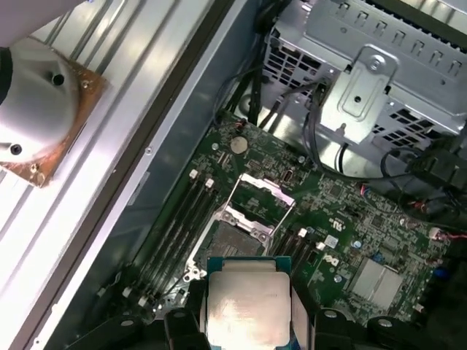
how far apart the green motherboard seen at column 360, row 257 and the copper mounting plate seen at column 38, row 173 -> Looks like 39.4 cm.
